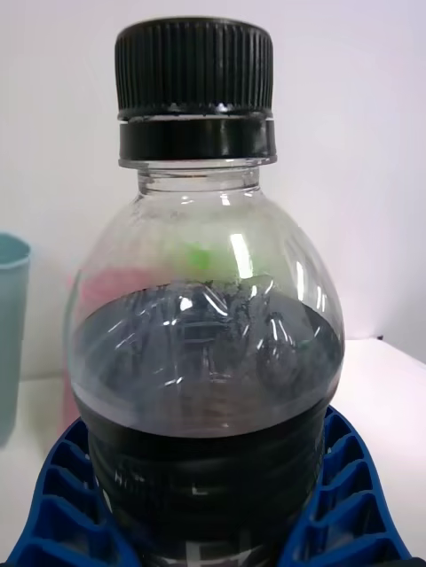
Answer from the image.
camera to pixel [93, 19] distance pls
Answer: 39.0 cm
Quick sanity check: pixel [35, 273] more than 30 cm out from the camera? Reply YES or NO.
Answer: YES
Work out whether pixel [25, 445] or pixel [312, 67] is the more distant one.
Answer: pixel [312, 67]
Which object, pixel [351, 291] or pixel [345, 392], has more distance to the camera?
Answer: pixel [351, 291]
What distance is there between pixel [304, 174] and pixel [93, 19]?
Answer: 39.0 cm
need distance pixel [351, 291] to pixel [312, 67]
Answer: 48.1 cm
